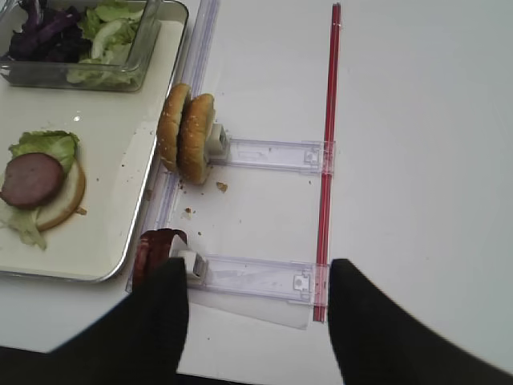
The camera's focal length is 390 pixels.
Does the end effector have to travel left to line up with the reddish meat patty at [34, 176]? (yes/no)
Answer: yes
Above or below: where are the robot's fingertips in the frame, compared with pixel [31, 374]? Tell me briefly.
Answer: In the frame, the robot's fingertips are above pixel [31, 374].
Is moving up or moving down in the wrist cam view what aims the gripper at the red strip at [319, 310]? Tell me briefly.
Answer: That's a move down.
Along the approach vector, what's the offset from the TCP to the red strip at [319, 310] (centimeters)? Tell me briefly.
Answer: About 18.8cm.
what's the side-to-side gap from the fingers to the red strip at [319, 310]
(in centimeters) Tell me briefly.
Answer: I'd say 5.6cm to the right.
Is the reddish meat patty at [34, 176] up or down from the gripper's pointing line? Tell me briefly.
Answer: Go down.
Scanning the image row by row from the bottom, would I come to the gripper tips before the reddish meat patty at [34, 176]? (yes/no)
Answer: Yes.
